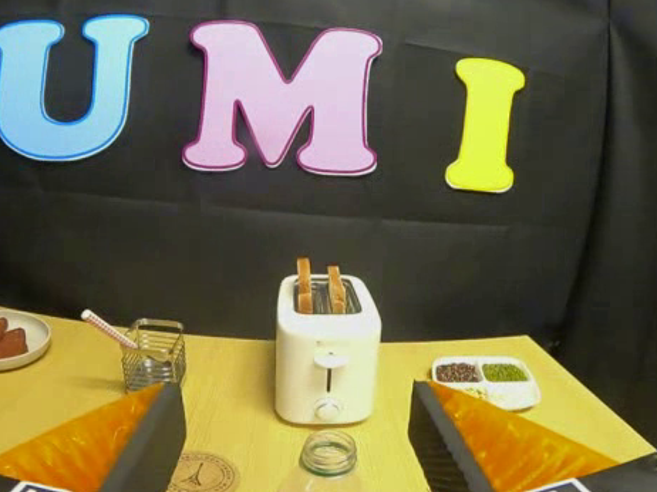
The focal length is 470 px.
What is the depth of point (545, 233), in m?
0.883
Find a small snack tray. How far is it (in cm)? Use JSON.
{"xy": [509, 393], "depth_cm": 55.3}
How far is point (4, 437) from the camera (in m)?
0.399
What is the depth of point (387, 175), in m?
0.829
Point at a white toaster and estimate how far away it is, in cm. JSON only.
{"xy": [326, 357], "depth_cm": 48.8}
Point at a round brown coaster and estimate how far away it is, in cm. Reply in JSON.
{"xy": [206, 475], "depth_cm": 40.0}
